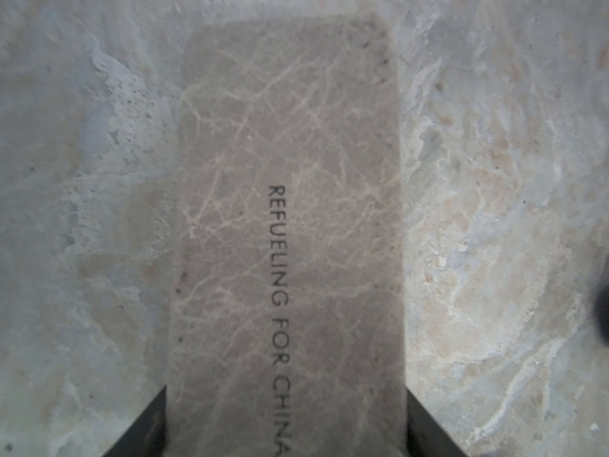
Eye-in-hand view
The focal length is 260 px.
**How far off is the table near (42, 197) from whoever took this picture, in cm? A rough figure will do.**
9 centimetres

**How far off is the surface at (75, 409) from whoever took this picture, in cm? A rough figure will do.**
9 centimetres

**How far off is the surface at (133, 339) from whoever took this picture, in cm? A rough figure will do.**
10 centimetres

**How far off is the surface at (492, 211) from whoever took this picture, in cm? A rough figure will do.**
16 centimetres

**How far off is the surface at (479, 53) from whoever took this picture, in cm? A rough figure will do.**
15 centimetres

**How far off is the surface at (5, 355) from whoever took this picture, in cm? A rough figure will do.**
9 centimetres

